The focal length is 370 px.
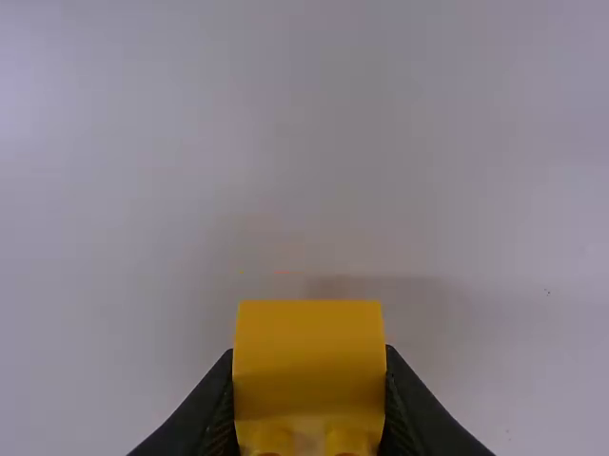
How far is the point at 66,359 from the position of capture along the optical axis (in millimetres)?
115

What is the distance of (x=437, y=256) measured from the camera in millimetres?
102

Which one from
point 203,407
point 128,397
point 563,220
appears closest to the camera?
point 203,407

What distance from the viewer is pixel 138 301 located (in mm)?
108

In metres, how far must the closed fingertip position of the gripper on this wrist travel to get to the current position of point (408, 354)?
0.033

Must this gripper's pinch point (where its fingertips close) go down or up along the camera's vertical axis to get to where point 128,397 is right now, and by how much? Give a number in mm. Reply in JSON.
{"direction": "down", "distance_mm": 18}

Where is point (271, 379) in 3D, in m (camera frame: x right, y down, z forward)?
(-0.007, 0.030, 0.076)

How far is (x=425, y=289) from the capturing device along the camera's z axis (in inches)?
4.13

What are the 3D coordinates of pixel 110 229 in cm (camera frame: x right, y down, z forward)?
(-5.4, -0.1, 10.2)

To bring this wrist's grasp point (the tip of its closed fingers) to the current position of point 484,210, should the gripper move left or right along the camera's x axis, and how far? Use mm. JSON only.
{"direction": "right", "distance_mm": 46}

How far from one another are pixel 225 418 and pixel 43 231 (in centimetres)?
7.5

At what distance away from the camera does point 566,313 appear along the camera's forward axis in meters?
0.105

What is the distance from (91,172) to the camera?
9.7 centimetres

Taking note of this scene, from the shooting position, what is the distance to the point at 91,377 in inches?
4.59

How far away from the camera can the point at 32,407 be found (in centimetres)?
11.9

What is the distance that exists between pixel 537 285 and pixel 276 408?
7.9cm

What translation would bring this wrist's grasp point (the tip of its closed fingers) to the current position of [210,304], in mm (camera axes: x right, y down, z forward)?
(-28, -14, 13)

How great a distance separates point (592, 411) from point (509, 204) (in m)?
0.073

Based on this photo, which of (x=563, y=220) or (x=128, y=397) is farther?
(x=128, y=397)

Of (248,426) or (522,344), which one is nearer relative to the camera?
(248,426)

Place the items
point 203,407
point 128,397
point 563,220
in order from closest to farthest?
point 203,407, point 563,220, point 128,397

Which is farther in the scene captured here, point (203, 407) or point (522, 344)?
point (522, 344)

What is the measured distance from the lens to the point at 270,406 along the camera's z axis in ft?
0.249

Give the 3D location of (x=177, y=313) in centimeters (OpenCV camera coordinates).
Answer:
(-3.8, 2.4, 10.9)

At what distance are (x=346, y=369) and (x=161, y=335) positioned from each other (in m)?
0.063

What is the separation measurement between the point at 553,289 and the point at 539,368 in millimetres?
25
